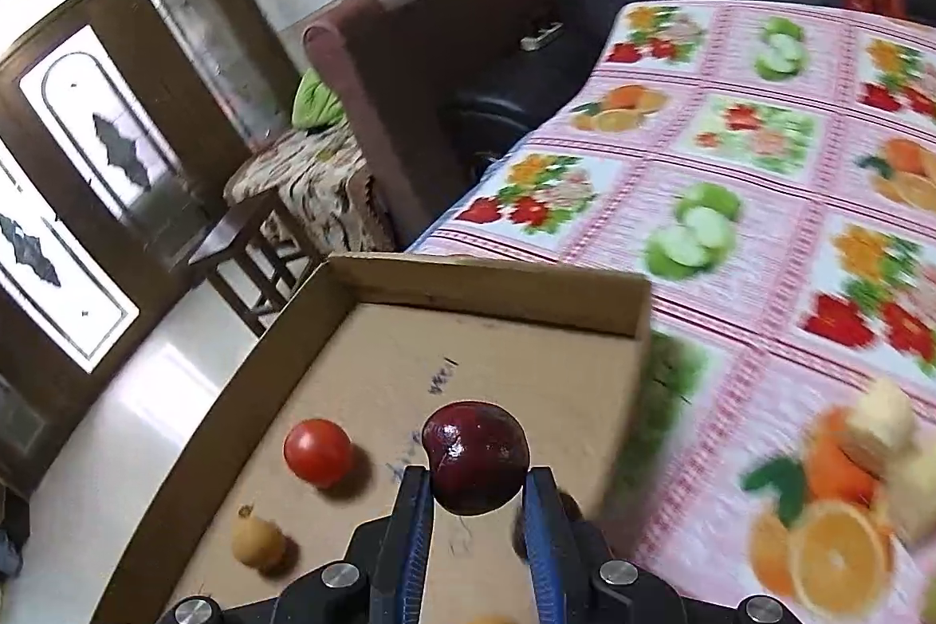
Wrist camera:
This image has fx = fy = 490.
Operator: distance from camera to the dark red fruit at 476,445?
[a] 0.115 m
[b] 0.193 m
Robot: a
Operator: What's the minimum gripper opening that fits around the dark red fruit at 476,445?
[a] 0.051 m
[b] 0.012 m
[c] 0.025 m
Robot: c
